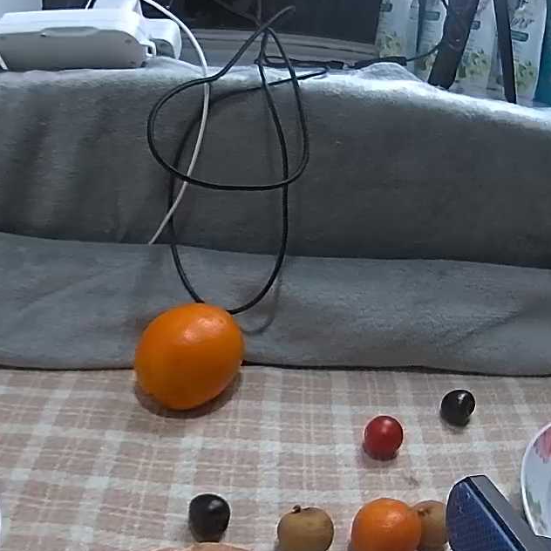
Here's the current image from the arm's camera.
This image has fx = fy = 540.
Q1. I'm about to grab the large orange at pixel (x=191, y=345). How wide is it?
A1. 0.073 m

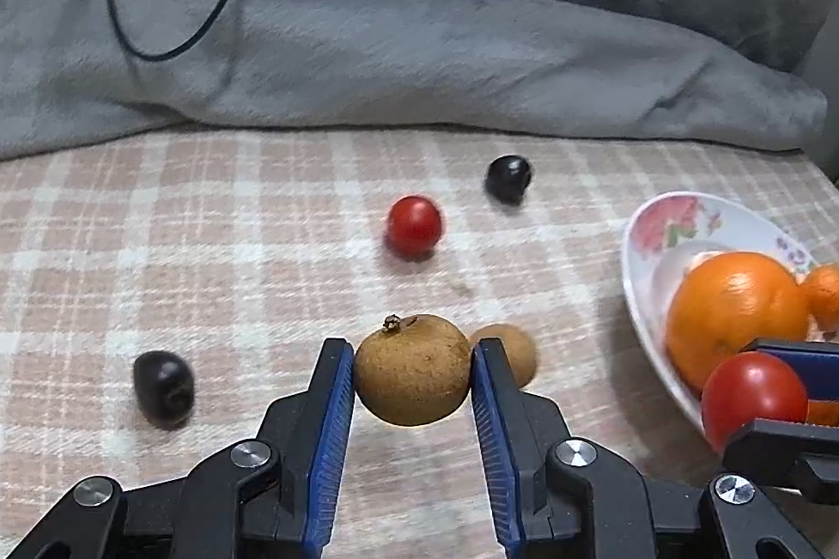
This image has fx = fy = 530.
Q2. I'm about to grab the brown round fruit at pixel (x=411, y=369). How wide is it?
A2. 0.026 m

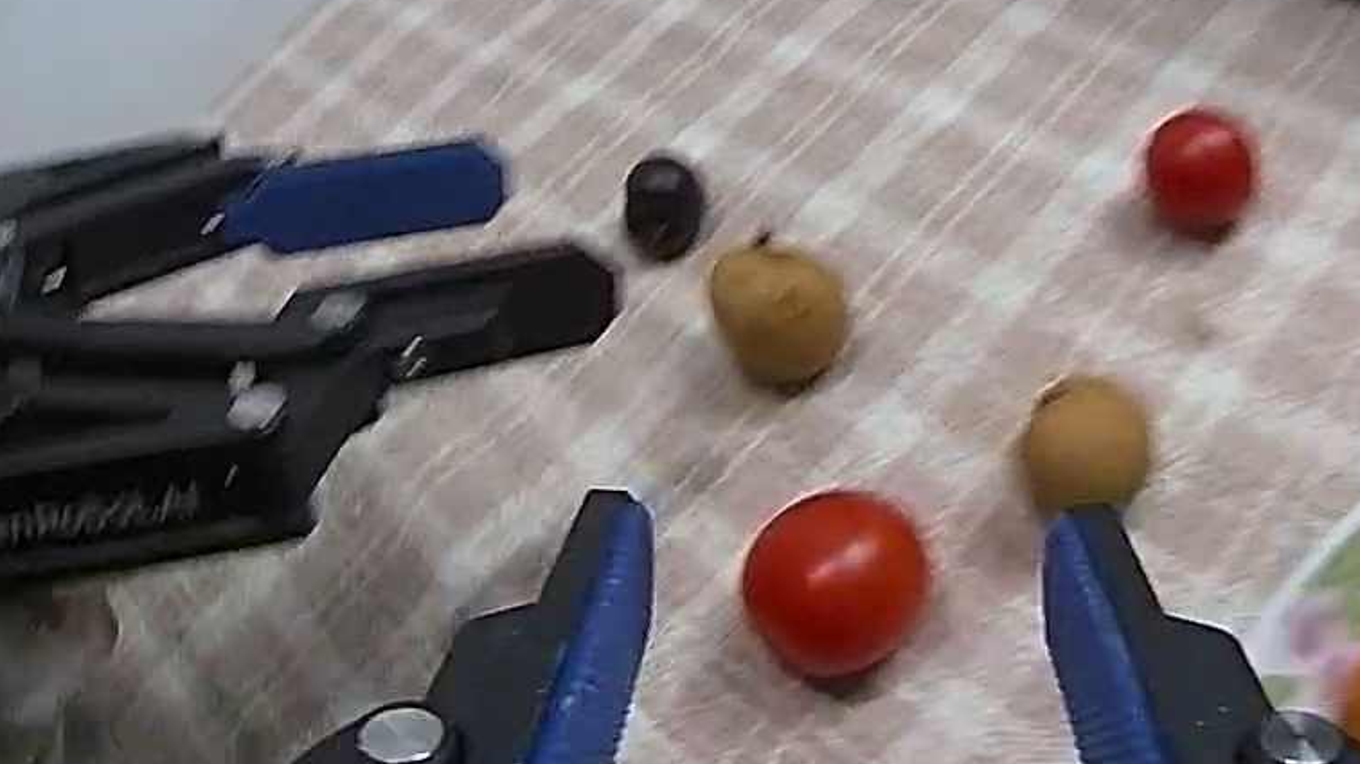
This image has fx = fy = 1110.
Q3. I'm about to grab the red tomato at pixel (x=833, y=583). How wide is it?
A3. 0.031 m

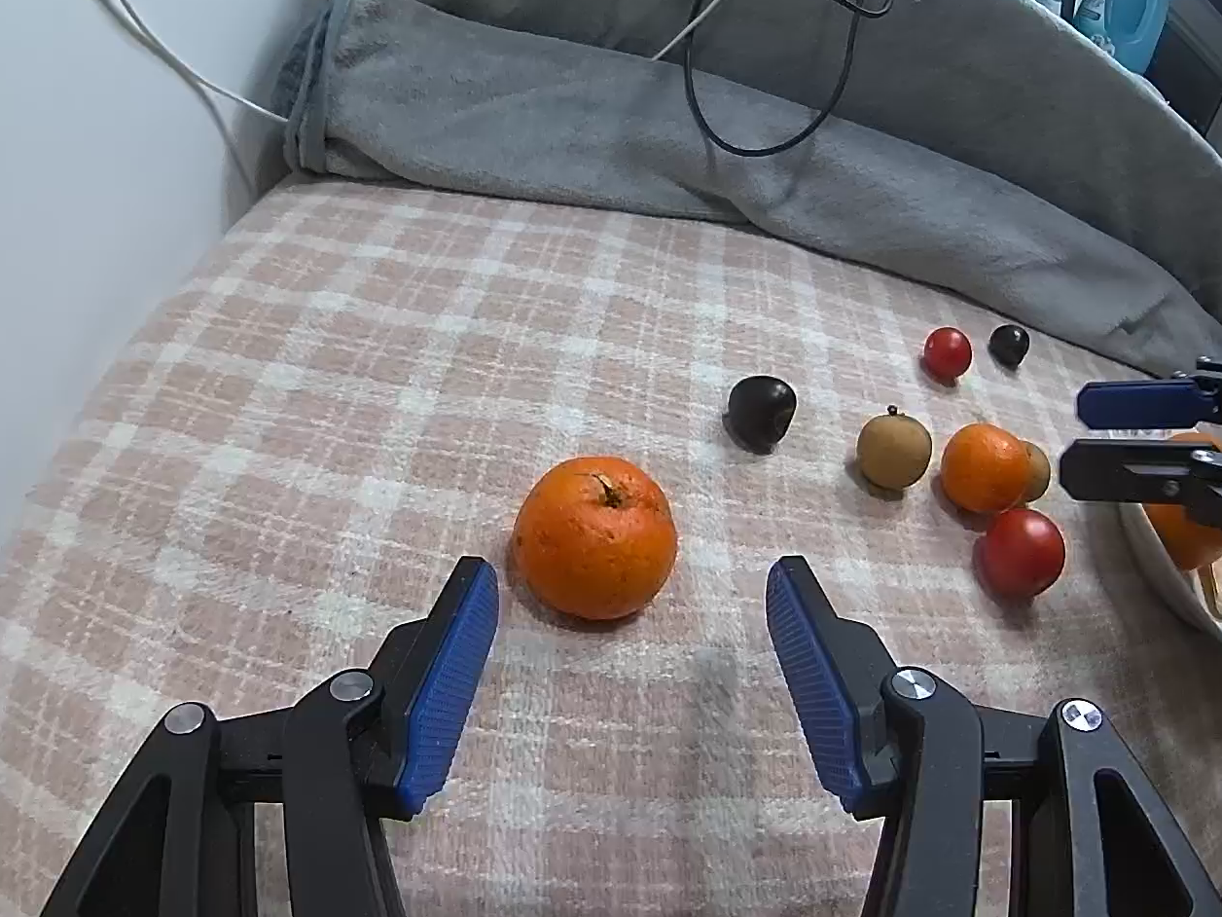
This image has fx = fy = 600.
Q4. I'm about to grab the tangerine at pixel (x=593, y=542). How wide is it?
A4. 0.039 m

